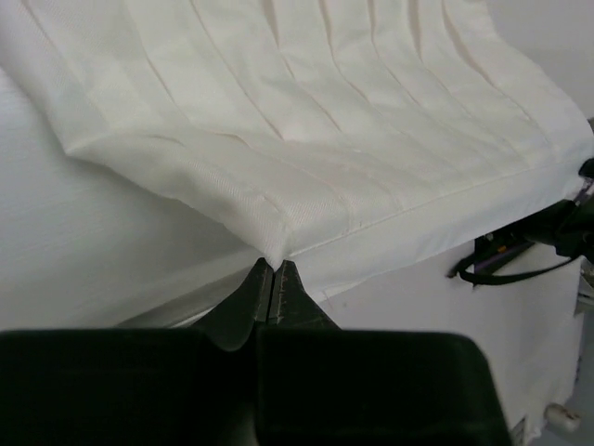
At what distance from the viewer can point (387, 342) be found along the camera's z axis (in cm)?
3.4

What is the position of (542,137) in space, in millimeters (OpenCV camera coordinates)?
(201, -71, 287)

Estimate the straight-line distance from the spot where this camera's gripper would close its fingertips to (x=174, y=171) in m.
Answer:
0.070

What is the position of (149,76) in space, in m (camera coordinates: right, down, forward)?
(-0.077, -0.082, 0.199)

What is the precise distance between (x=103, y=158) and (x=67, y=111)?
0.028 m

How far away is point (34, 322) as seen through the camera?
22.3 centimetres

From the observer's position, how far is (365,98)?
268 millimetres

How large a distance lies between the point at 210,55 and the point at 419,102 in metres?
0.163

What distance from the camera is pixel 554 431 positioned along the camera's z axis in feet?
2.679

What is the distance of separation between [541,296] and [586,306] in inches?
7.70

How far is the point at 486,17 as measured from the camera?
343 mm

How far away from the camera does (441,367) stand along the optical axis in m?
0.032

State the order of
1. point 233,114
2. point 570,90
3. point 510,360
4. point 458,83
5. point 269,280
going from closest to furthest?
point 269,280, point 233,114, point 458,83, point 570,90, point 510,360

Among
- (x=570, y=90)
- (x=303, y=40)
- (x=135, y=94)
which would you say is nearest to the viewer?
(x=135, y=94)

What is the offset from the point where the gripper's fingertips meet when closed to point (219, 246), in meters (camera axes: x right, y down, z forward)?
(-0.049, -0.001, 0.131)

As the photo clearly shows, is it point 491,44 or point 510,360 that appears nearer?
point 491,44

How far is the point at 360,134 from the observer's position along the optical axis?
0.816 ft

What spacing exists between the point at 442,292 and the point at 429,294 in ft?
0.087

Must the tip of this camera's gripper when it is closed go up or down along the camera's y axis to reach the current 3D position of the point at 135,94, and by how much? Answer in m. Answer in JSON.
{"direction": "up", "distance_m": 0.088}

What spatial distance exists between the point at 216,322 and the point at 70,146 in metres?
0.156

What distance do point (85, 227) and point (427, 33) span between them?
12.15 inches

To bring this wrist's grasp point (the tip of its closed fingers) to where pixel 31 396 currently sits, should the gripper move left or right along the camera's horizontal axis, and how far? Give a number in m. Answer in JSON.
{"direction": "left", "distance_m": 0.017}

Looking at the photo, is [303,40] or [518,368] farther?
[518,368]

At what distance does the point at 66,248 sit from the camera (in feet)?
0.737

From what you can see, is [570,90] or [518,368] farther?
[518,368]

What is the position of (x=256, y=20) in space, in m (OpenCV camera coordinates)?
(-0.022, -0.134, 0.236)

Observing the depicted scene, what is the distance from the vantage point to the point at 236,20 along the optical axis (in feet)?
0.752
